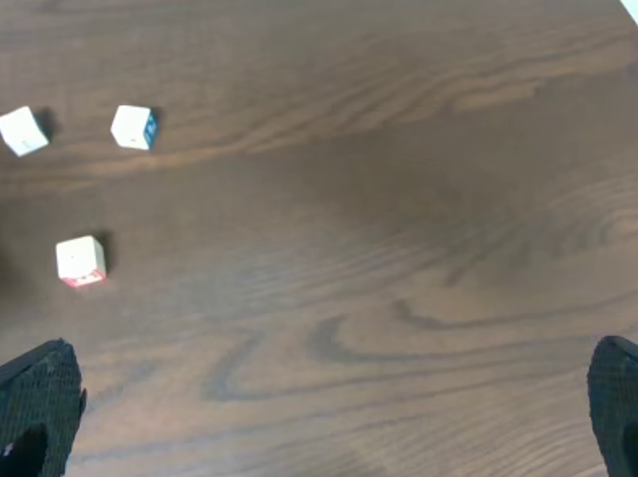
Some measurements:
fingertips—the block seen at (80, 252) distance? 40.5 cm
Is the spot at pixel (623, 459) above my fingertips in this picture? no
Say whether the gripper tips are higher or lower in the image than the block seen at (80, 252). lower
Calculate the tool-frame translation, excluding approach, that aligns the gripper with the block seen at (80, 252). left 21.0 cm, then down 16.3 cm
